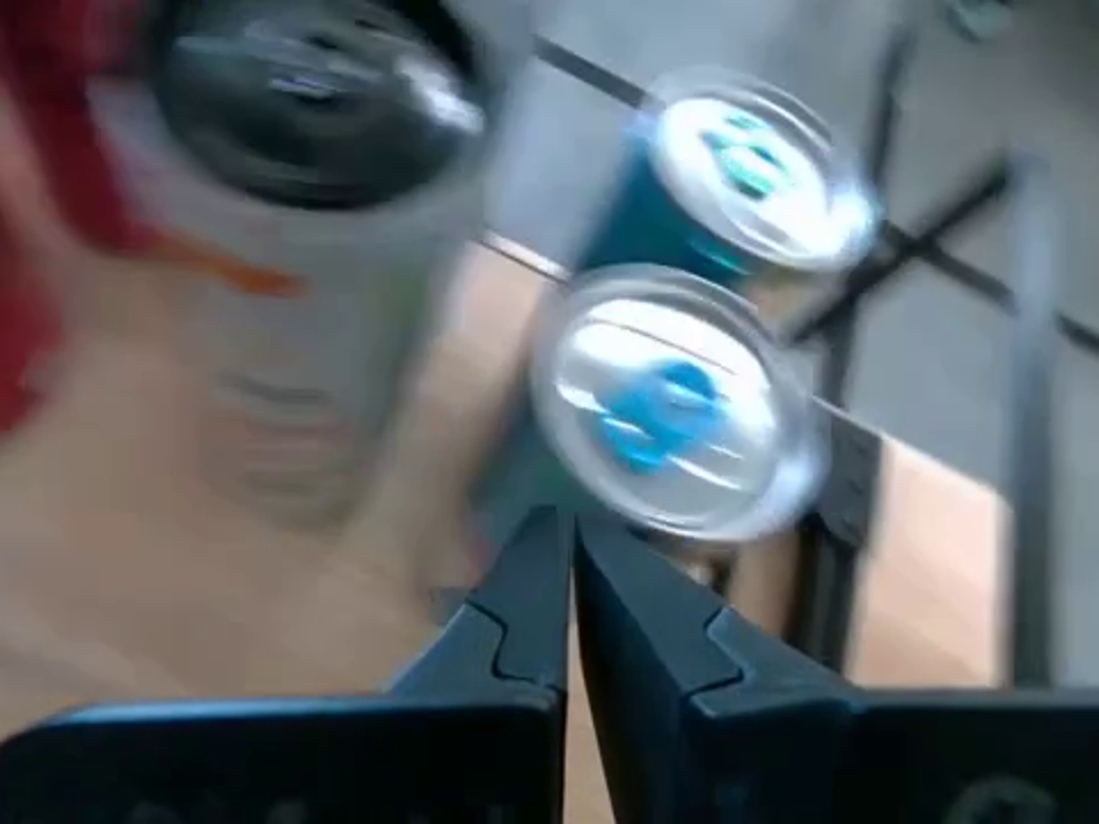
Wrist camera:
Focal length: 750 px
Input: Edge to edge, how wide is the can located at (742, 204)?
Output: Around 56 millimetres across.
